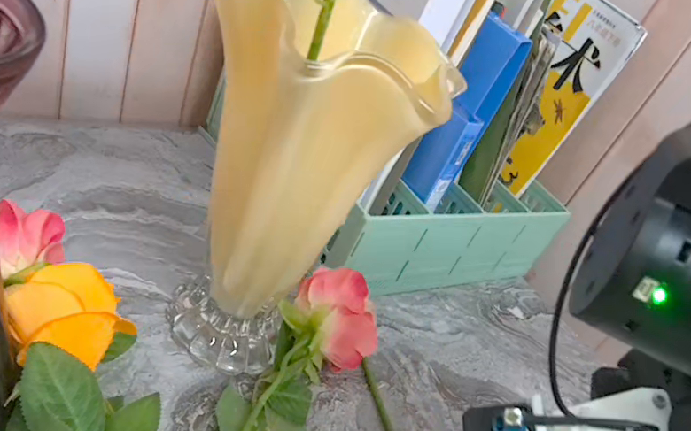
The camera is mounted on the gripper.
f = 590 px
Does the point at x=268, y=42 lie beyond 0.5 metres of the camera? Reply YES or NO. NO.
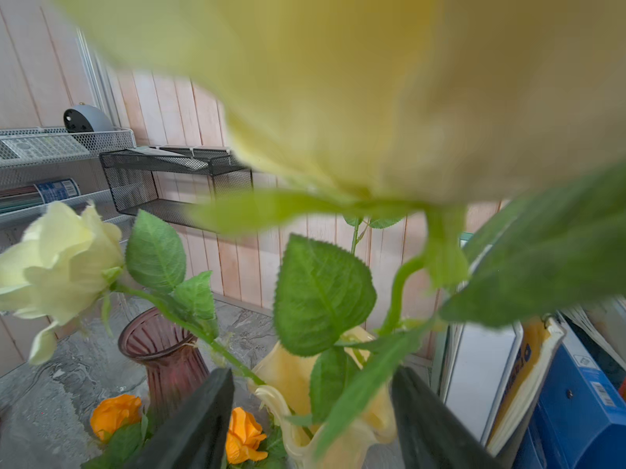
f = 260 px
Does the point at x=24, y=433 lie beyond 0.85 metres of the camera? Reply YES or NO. NO.
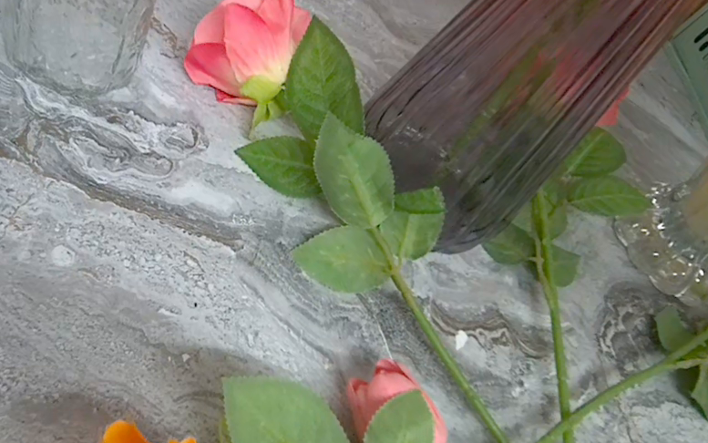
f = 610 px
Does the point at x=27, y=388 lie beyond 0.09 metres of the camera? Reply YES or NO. YES.
